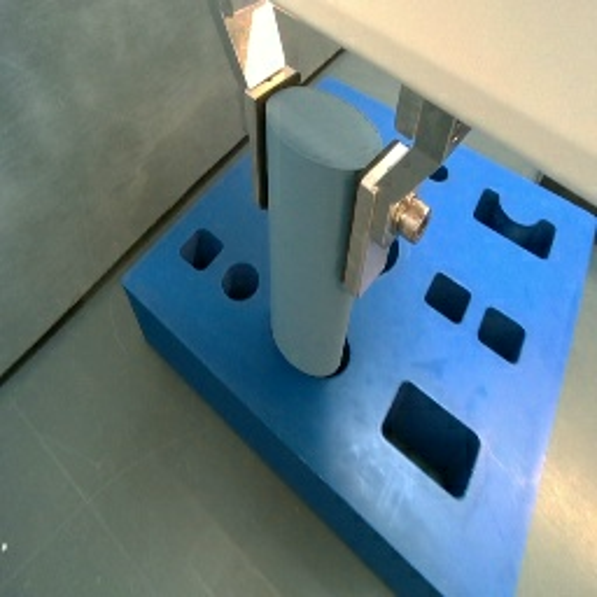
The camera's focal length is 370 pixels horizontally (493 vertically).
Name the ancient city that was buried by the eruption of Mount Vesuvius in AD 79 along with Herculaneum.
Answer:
Pompeii
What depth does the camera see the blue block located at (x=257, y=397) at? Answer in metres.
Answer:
0.187 m
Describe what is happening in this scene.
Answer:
A gripper with two metal fingers is holding a grey peg above a blue block with several differently shaped holes. The block rests on a grey surface, with a grey panel on the left.
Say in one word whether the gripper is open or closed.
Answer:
Closed
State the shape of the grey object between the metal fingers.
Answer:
It is a long, rounded cylinder-like peg.
